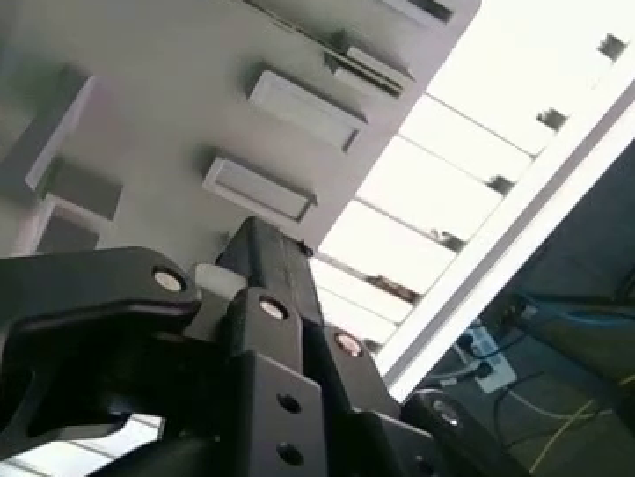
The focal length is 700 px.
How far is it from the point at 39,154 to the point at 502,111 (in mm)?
229

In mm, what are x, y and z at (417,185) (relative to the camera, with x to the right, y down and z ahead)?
(51, -27, 379)

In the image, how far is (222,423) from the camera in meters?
0.092

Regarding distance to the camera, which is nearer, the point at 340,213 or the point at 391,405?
the point at 391,405

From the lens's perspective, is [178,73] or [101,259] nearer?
[101,259]

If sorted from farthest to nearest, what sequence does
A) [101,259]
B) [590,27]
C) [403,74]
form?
[590,27], [403,74], [101,259]

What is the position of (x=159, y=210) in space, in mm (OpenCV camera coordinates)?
(-83, -15, 358)

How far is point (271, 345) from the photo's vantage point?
11.2 cm

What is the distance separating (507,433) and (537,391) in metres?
0.131

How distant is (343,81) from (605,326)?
123.8 cm

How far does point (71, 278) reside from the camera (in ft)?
0.331

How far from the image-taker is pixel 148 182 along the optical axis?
0.350 metres

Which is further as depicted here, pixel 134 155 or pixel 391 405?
pixel 134 155

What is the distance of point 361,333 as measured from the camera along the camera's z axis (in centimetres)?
42.1

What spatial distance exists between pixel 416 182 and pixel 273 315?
26.2cm

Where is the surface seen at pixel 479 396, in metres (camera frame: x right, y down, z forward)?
(0.337, 0.336, 1.510)

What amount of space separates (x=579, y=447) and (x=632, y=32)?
56.85 inches

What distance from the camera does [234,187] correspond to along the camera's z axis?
0.348 meters

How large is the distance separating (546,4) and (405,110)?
0.077m

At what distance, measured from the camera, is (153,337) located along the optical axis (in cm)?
10.9

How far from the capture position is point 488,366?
1462mm

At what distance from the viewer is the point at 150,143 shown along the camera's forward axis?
34.0 centimetres

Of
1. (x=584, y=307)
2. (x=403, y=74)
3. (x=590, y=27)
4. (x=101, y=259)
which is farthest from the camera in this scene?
(x=584, y=307)
